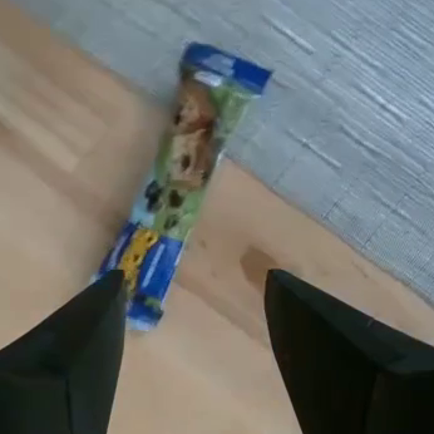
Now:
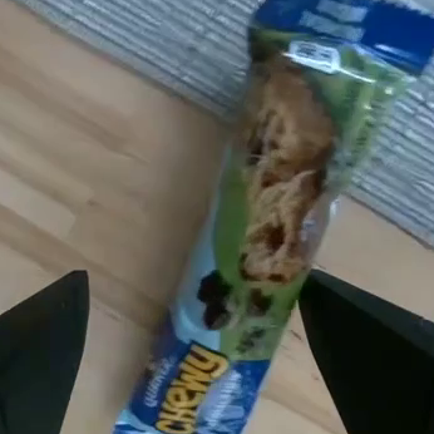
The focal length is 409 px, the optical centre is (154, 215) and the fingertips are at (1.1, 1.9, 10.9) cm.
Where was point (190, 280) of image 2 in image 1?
[141, 188]
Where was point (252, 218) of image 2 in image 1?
[175, 151]
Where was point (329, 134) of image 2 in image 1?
[214, 115]
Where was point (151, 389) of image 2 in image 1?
[112, 256]
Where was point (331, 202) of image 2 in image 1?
[216, 150]
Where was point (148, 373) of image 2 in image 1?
[111, 245]
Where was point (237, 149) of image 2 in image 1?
[169, 118]
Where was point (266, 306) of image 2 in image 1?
[180, 203]
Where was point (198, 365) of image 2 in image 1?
[141, 238]
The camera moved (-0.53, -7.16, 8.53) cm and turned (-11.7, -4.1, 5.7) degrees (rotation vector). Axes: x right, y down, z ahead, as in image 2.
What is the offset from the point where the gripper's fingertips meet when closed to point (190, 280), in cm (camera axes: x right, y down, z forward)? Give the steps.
Same point in image 1: (141, 188)
Lens distortion: small
Without the rotation = (141, 188) rotated by (11.7, 4.1, -5.7) degrees = (163, 102)
Parallax in y = 102 - 280 = -178 px
Pixels from centre = 102 - 215 = -113 px
Depth = (focal length * move down - pixels from centre * move ahead) / parallax = (409 * (-7.16) - (-113) * 8.53) / (-178) = (-2928.44 - (-963.89)) / (-178) = -1964.55 / (-178) = 11.0 cm
Right of the camera = (x - centre x) * depth / focal length = (190 - 154) * 11.0 / 409 = 1.0 cm
Down from the camera = (y - centre y) * depth / focal length = (280 - 215) * 11.0 / 409 = 1.7 cm
From the fingertips = (right, down, depth) - fingertips = (1.0, 1.7, 11.0) - (1.1, 1.9, 10.9) = (-0.1, -0.2, 0.1) cm
Between the fingers? yes
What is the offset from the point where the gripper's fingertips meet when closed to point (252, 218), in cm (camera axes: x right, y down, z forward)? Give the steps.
Same point in image 1: (175, 151)
Lens distortion: small
Without the rotation = (175, 151) rotated by (11.7, 4.1, -5.7) degrees = (195, 57)
Parallax in y = 57 - 218 = -161 px
Pixels from centre = 57 - 215 = -158 px
Depth = (focal length * move down - pixels from centre * move ahead) / parallax = (409 * (-7.16) - (-158) * 8.53) / (-161) = (-2928.44 - (-1347.74)) / (-161) = -1580.7 / (-161) = 9.8 cm
Right of the camera = (x - centre x) * depth / focal length = (252 - 154) * 9.8 / 409 = 2.3 cm
Down from the camera = (y - centre y) * depth / focal length = (218 - 215) * 9.8 / 409 = 0.1 cm
From the fingertips = (right, down, depth) - fingertips = (2.3, 0.1, 9.8) - (1.1, 1.9, 10.9) = (1.2, -1.8, -1.1) cm
Between the fingers? no
